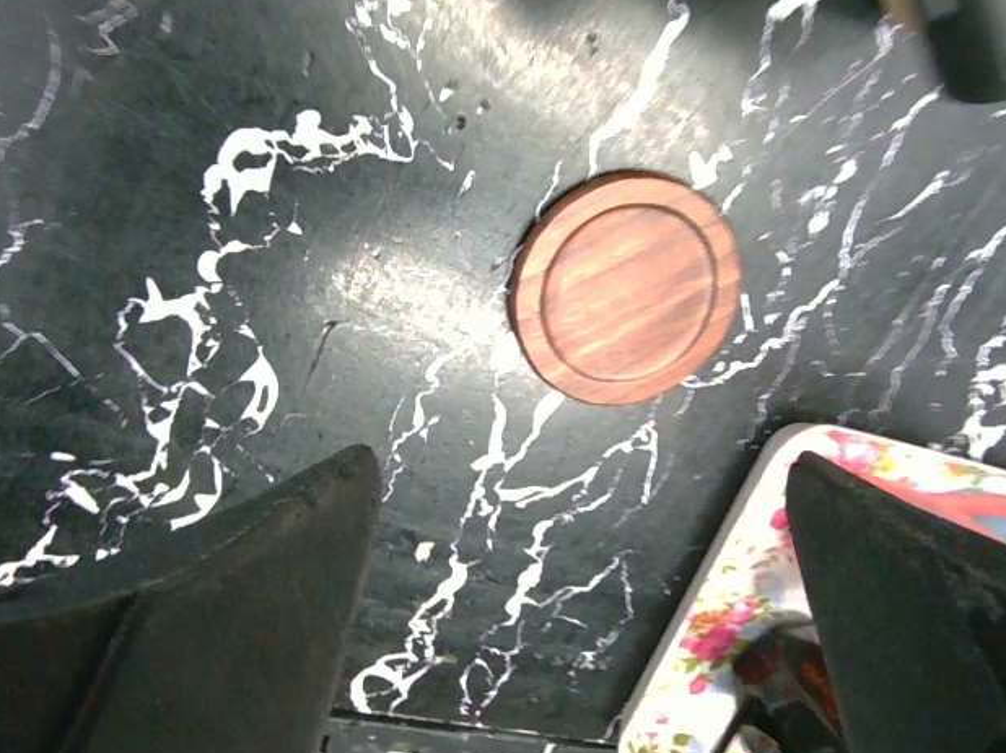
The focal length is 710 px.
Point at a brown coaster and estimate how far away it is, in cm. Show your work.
Location: (627, 270)
Opposite edges: (536, 368), (713, 205)
Span in the image = √((713 − 536)² + (368 − 205)²) = 241 px
True span ≈ 8.8 cm
Distance from the camera = focal length × true span ÷ span in the image = 710 × 8.8 ÷ 241 = 25.9 cm
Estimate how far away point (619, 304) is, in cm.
26.3
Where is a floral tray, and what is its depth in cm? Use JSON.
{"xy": [746, 596], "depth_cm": 35.8}
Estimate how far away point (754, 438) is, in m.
0.319
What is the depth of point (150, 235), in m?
0.209
